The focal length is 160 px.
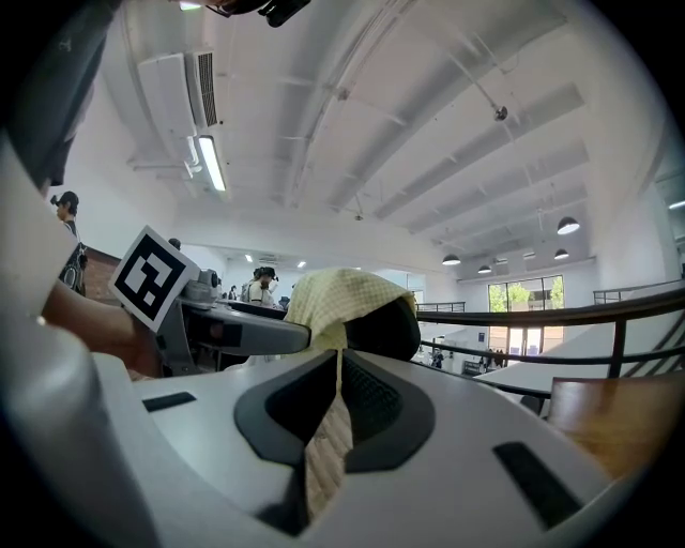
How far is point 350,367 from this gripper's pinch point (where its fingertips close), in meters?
0.021

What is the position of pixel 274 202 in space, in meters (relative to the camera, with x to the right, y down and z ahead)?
(-1.719, -1.759, 3.707)

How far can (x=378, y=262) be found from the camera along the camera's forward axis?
462.1 cm

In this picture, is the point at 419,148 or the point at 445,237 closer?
the point at 419,148

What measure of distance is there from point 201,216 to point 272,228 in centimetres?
185.0

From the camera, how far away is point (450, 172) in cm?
253.3

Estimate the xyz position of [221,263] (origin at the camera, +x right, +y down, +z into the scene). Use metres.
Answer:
(-4.022, -0.293, 4.602)

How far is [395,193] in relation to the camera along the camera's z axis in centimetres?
345.4

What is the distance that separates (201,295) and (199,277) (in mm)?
25

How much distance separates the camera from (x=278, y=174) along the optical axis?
2.856 meters

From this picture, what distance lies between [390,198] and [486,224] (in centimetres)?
304.8

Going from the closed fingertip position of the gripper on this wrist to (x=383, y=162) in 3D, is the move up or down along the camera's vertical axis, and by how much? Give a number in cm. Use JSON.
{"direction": "up", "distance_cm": 201.2}

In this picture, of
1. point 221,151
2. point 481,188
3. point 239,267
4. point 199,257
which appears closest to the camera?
point 221,151

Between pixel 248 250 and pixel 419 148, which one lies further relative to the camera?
pixel 248 250

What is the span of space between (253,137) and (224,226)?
2254mm

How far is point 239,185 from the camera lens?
2.966 m

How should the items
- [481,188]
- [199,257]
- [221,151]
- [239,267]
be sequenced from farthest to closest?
[239,267] → [199,257] → [481,188] → [221,151]

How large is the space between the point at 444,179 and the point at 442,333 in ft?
17.154

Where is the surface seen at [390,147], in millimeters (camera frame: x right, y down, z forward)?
(793, -2115, 2266)

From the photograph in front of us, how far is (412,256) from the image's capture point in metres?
4.989

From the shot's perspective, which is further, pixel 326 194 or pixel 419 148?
pixel 326 194

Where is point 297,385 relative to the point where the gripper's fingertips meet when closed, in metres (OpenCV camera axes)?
(-0.014, 0.000, -0.041)

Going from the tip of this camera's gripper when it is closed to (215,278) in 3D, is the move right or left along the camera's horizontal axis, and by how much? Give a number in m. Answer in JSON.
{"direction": "left", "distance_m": 0.146}

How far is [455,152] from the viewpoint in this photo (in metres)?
2.143

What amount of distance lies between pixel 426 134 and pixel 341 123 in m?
1.342

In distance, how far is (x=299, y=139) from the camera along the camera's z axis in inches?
80.01

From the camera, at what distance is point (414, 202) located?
144.47 inches
